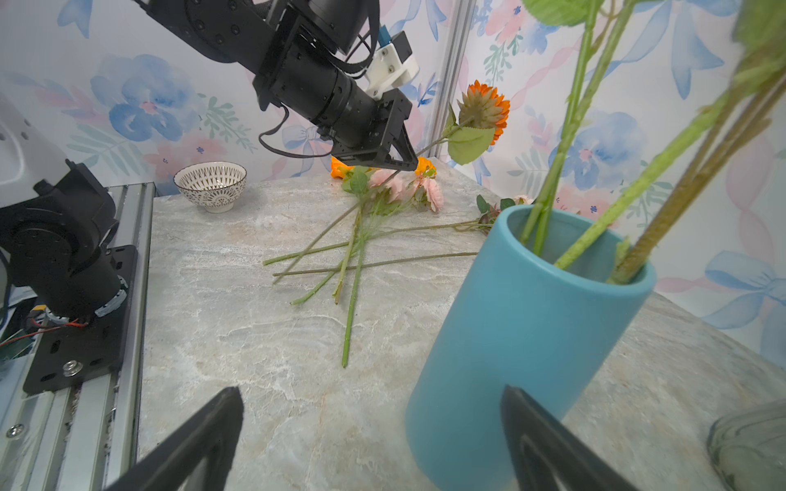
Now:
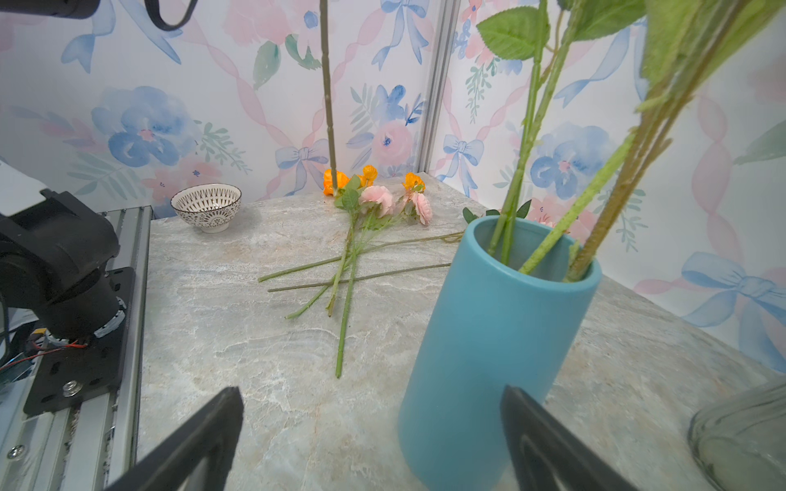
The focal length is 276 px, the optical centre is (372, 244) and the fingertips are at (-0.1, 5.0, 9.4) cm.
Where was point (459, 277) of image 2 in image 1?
[488, 270]
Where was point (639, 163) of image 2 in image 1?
[724, 149]
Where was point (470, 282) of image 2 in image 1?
[501, 276]
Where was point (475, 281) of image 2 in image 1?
[507, 275]
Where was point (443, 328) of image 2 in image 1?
[464, 323]
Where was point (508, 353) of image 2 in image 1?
[541, 358]
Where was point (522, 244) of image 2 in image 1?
[556, 237]
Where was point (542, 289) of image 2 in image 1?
[586, 289]
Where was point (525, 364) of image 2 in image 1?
[555, 368]
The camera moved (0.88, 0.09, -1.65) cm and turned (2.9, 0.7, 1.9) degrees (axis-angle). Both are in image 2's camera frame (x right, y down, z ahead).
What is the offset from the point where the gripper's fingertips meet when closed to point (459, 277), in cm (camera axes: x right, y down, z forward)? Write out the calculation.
Match in image 1: (488, 270)
Lens distortion: small
With the camera's turn undone = (488, 270) rotated by (-2.9, -0.7, -1.9) degrees = (486, 280)
Disparity in x = 486 − 459 = 27 px
Pixels from centre = 486 − 372 = 114 px
Depth = (focal length × move right − pixels from centre × move ahead) ÷ disparity = (276 × 0.88 − 114 × (-1.65)) ÷ 27 = (242.88 − (-188.1)) ÷ 27 = 430.98 ÷ 27 = 16.0 cm
Right of the camera = (x − centre x) × depth ÷ focal length = (459 − 372) × 16.0 ÷ 276 = 5.0 cm
Down from the camera = (y − centre y) × depth ÷ focal length = (277 − 244) × 16.0 ÷ 276 = 1.9 cm
Offset = (right, down, depth) − fingertips = (5.0, 1.9, 16.0) − (-0.1, 5.0, 9.4) = (5.1, -3.1, 6.6) cm
Between the fingers? no
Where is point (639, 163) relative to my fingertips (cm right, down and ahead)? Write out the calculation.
Match in image 1: (724, 149)
Lens distortion: small
With the camera's turn undone = (724, 149) rotated by (-2.9, -0.7, -1.9) degrees = (707, 155)
Disparity in x = 707 − 639 = 68 px
Pixels from centre = 707 − 372 = 335 px
Depth = (focal length × move right − pixels from centre × move ahead) ÷ disparity = (276 × 0.88 − 335 × (-1.65)) ÷ 68 = (242.88 − (-552.75)) ÷ 68 = 795.63 ÷ 68 = 11.7 cm
Right of the camera ≈ 11.4 cm
Down from the camera ≈ -3.2 cm
Offset = (right, down, depth) − fingertips = (11.4, -3.2, 11.7) − (-0.1, 5.0, 9.4) = (11.5, -8.2, 2.3) cm
Between the fingers? no
